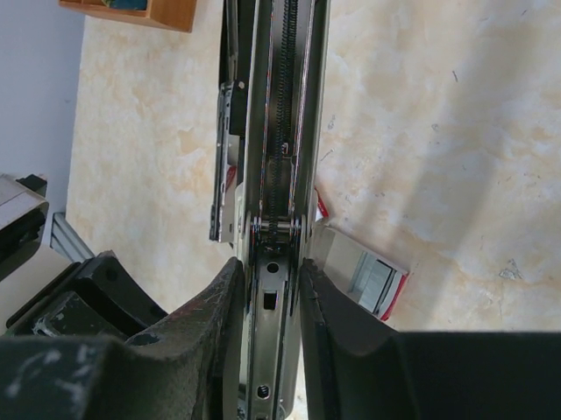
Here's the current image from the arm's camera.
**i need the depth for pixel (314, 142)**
13.2 cm

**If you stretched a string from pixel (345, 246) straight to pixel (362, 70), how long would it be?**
12.6 cm

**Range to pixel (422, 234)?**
24.2 cm

